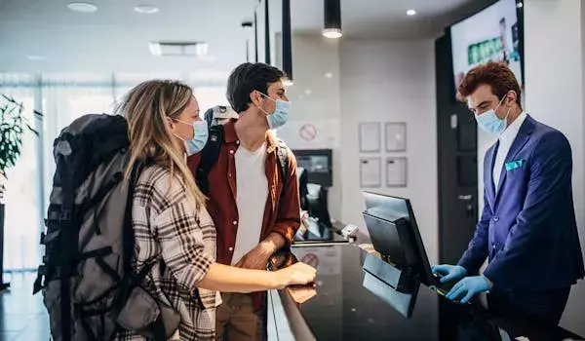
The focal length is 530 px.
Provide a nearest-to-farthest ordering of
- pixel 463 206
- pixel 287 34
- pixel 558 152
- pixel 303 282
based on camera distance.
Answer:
pixel 303 282, pixel 558 152, pixel 287 34, pixel 463 206

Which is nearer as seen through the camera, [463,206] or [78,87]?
[463,206]

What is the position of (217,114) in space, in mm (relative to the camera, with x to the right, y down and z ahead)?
(-296, -222, 2109)

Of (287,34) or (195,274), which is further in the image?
(287,34)

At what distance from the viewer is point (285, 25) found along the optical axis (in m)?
3.14

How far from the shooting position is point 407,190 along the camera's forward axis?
577 centimetres

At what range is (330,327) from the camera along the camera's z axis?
4.57 feet

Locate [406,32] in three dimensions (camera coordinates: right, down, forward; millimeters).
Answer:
(1180, -1434, 5531)

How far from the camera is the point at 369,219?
6.80 feet

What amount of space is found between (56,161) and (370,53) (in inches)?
191

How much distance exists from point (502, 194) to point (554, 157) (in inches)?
10.2

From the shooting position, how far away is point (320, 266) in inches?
89.4

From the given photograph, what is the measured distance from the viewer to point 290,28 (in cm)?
317

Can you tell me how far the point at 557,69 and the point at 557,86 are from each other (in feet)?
0.29

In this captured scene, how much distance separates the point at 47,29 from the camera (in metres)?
5.38

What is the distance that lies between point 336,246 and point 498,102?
1.15 m

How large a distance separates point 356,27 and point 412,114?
1.15m

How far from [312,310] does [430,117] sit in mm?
4544

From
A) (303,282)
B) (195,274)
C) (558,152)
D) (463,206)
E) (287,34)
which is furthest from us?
(463,206)

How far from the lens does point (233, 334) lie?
1661 millimetres

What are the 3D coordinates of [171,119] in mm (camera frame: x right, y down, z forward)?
(-317, -134, 1392)

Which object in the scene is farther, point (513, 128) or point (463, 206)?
point (463, 206)

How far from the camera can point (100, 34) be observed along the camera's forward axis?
5.57 m
